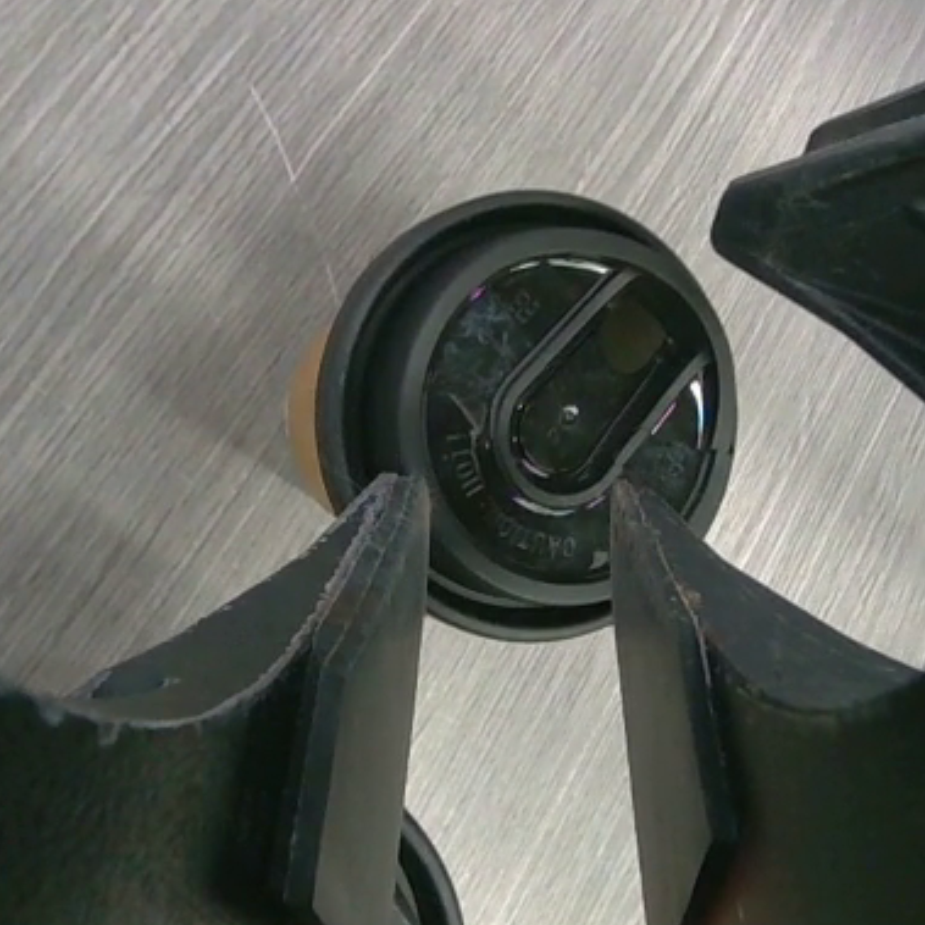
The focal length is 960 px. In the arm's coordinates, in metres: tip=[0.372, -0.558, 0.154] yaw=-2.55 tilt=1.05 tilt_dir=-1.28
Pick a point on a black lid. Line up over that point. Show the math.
Black lid: pixel (525, 357)
Where the gripper would land: (457, 496)
Offset right in the picture ≈ 0.012 m
Offset up in the picture ≈ 0.025 m
Picture right, in the arm's axes = (cos(yaw), sin(yaw)) = (cos(-2.55), sin(-2.55)) = (-0.830, -0.558)
Picture up, in the arm's axes = (-sin(yaw), cos(yaw)) = (0.558, -0.830)
Move = offset right · picture right + offset up · picture up = 0.012 · (-0.830, -0.558) + 0.025 · (0.558, -0.830) = (0.004, -0.027) m
New position = tip + move = (0.372, -0.558) + (0.004, -0.027) = (0.376, -0.585) m
Length of the move = √(0.004² + (-0.027)²) = 0.027 m
Lined up before moving (within 0.02 m)? 0.027 ≥ 0.02, so no
